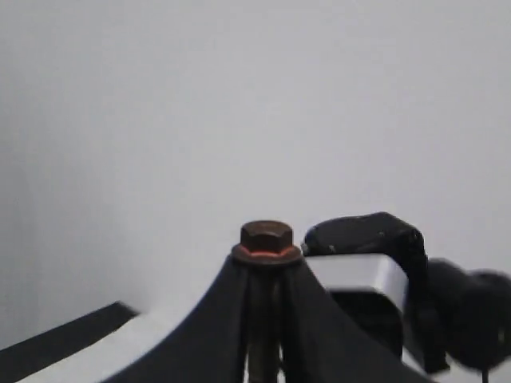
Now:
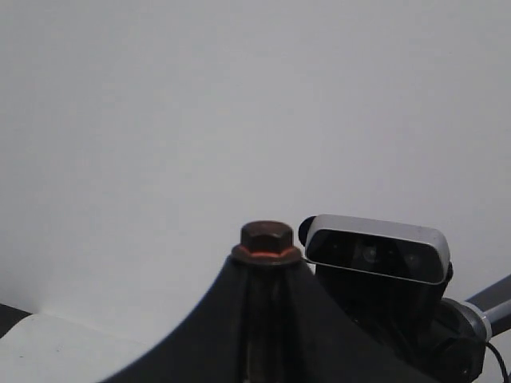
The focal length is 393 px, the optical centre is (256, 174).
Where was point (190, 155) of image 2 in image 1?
[289, 185]
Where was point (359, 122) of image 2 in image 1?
[457, 167]
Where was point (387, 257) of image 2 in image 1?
moved
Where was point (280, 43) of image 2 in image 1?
[380, 90]
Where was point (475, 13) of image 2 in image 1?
out of view
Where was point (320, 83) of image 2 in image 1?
[418, 128]
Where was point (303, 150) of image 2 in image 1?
[396, 190]
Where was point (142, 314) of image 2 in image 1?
hidden
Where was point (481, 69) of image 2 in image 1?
out of view
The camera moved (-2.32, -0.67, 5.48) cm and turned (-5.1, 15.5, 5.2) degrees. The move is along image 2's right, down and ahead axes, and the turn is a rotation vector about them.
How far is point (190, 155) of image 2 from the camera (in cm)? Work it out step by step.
Match in image 1: (289, 185)
Lens distortion: small
Without the rotation = (289, 185) rotated by (5.1, -15.5, -5.2) degrees = (181, 152)
Shift in x = 181 - 190 = -9 px, too small to triangulate
Estimated depth ≈ 57.0 cm
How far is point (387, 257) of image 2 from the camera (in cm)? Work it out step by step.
Match in image 1: it moved, so can't triangulate
Estimated depth ≈ 20.7 cm
